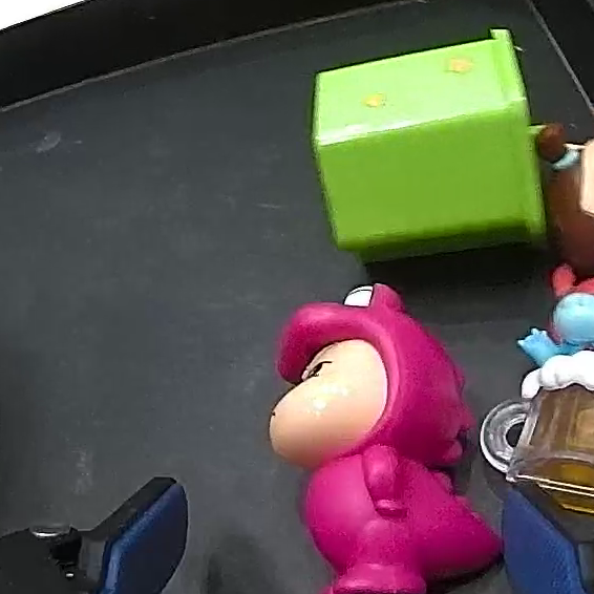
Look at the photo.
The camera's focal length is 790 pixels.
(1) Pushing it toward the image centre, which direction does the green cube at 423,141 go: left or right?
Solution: left
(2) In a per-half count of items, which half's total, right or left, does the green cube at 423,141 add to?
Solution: right
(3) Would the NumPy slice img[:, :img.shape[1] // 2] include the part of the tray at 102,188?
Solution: yes
